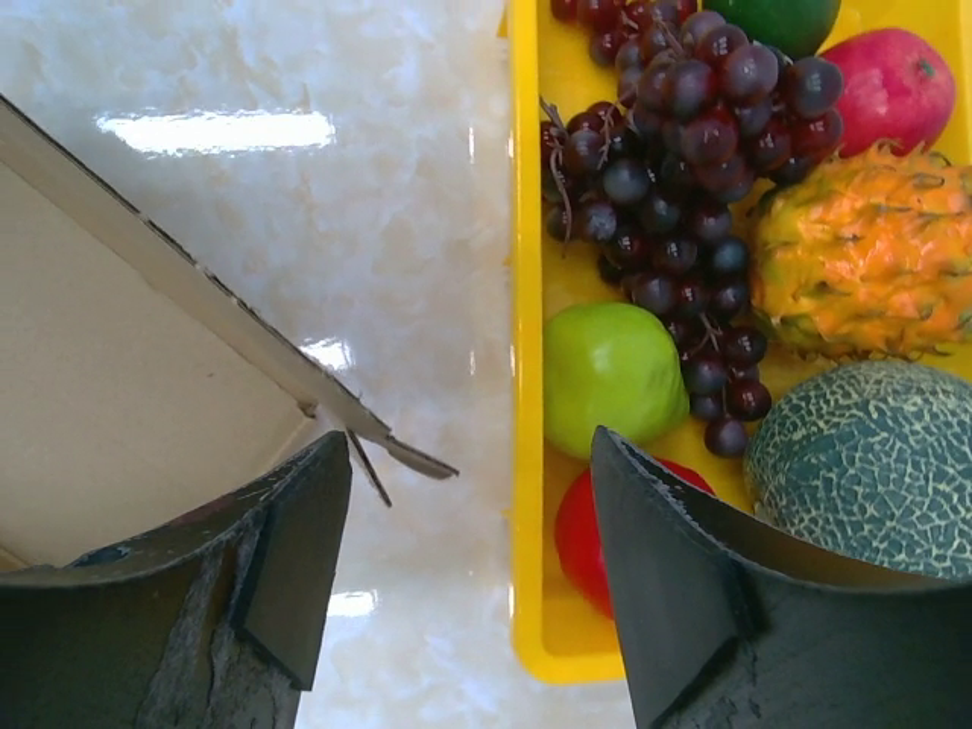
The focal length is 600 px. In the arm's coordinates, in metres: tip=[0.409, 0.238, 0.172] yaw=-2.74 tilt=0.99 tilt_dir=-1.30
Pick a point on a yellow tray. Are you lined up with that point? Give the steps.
Yellow tray: at (565, 644)
Where the gripper would land if lowered vertically: (413, 440)
Gap right in the picture ≈ 0.061 m
Gap up in the picture ≈ -0.084 m
Picture right, in the arm's axes = (cos(yaw), sin(yaw)) = (cos(-2.74), sin(-2.74)) = (-0.920, -0.391)
Picture up, in the arm's axes = (-sin(yaw), cos(yaw)) = (0.391, -0.920)
Move = gap right × picture right + gap up × picture up = 0.061 × (-0.920, -0.391) + (-0.084) × (0.391, -0.920) = (-0.089, 0.053) m
New position = tip + move = (0.409, 0.238) + (-0.089, 0.053) = (0.320, 0.291) m
Length of the move = √((-0.089)² + 0.053²) = 0.104 m
Lined up (within 0.02 m)? 0.104 ≥ 0.02, so no
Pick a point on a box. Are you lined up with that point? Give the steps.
Box: at (160, 406)
Where the gripper would land if lowered vertically: (413, 440)
Gap right in the picture ≈ -0.119 m
Gap up in the picture ≈ 0.015 m
Picture right, in the arm's axes = (cos(yaw), sin(yaw)) = (cos(-2.74), sin(-2.74)) = (-0.920, -0.391)
Picture up, in the arm's axes = (-sin(yaw), cos(yaw)) = (0.391, -0.920)
Move = gap right × picture right + gap up × picture up = -0.119 × (-0.920, -0.391) + 0.015 × (0.391, -0.920) = (0.115, 0.033) m
New position = tip + move = (0.409, 0.238) + (0.115, 0.033) = (0.524, 0.271) m
Length of the move = √(0.115² + 0.033²) = 0.120 m
Lined up (within 0.02 m)? 0.120 ≥ 0.02, so no
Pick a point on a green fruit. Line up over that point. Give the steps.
Green fruit: at (612, 371)
Where the gripper would land if lowered vertically: (413, 440)
Gap right in the picture ≈ 0.076 m
Gap up in the picture ≈ 0.030 m
Picture right, in the arm's axes = (cos(yaw), sin(yaw)) = (cos(-2.74), sin(-2.74)) = (-0.920, -0.391)
Picture up, in the arm's axes = (-sin(yaw), cos(yaw)) = (0.391, -0.920)
Move = gap right × picture right + gap up × picture up = 0.076 × (-0.920, -0.391) + 0.030 × (0.391, -0.920) = (-0.058, -0.057) m
New position = tip + move = (0.409, 0.238) + (-0.058, -0.057) = (0.351, 0.181) m
Length of the move = √((-0.058)² + (-0.057)²) = 0.081 m
Already lined up (within 0.02 m)? 0.081 ≥ 0.02, so no
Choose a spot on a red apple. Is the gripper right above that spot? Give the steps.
Red apple: at (899, 84)
Where the gripper would land if lowered vertically: (413, 440)
Gap right in the picture ≈ 0.219 m
Gap up in the picture ≈ 0.170 m
Picture right, in the arm's axes = (cos(yaw), sin(yaw)) = (cos(-2.74), sin(-2.74)) = (-0.920, -0.391)
Picture up, in the arm's axes = (-sin(yaw), cos(yaw)) = (0.391, -0.920)
Move = gap right × picture right + gap up × picture up = 0.219 × (-0.920, -0.391) + 0.170 × (0.391, -0.920) = (-0.135, -0.242) m
New position = tip + move = (0.409, 0.238) + (-0.135, -0.242) = (0.274, -0.004) m
Length of the move = √((-0.135)² + (-0.242)²) = 0.277 m
Lined up (within 0.02 m)? 0.277 ≥ 0.02, so no
